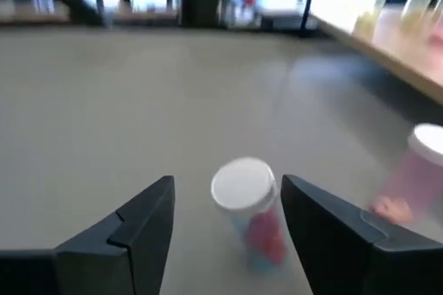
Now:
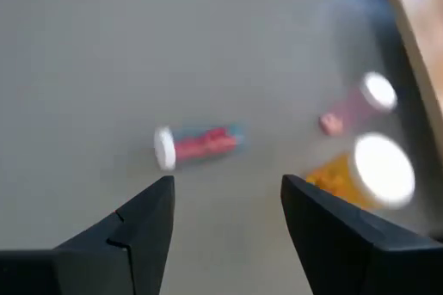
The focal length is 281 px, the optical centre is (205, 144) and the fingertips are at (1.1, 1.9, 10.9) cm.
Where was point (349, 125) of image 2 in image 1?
[419, 205]
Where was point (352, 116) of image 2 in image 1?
[417, 191]
